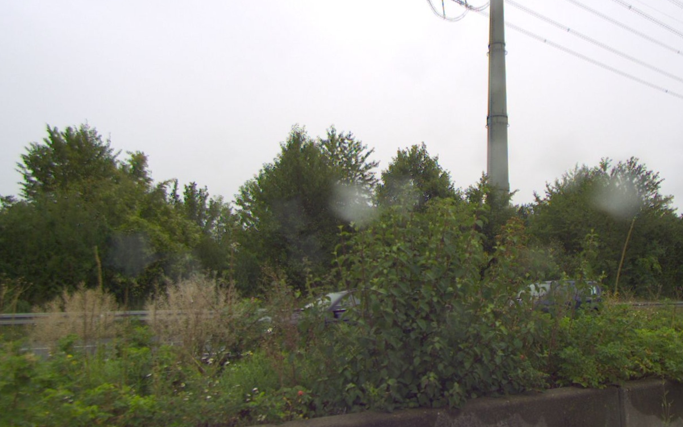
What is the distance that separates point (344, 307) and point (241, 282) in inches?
851

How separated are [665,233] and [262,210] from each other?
29.0 m

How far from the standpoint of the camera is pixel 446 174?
40.0 metres

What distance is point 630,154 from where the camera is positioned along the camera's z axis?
36.0 m

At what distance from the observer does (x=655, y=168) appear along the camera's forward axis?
36.6m

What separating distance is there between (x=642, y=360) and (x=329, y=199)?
22.9 m

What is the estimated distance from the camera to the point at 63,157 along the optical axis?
1127 inches

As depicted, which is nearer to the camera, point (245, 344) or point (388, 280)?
point (388, 280)

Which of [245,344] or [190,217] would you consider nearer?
[245,344]

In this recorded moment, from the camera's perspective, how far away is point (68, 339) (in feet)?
10.7

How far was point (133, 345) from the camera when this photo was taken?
151 inches

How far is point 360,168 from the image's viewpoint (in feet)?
123

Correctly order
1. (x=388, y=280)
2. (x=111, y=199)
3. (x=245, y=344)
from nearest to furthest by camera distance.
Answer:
(x=388, y=280) → (x=245, y=344) → (x=111, y=199)

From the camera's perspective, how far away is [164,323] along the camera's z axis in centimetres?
368

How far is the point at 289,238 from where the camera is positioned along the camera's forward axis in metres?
25.7

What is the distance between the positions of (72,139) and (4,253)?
9.98 m

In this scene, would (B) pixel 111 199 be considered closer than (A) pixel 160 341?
No

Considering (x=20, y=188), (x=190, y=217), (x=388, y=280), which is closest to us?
(x=388, y=280)

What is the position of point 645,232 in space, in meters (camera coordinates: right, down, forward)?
(21.01, 1.21, 37.57)

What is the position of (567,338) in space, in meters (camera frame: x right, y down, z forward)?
(1.47, 0.77, 3.48)

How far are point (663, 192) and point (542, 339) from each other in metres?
38.9

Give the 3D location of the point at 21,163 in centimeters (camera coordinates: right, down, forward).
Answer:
(-1586, -232, 2921)

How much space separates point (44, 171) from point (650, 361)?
97.9 ft
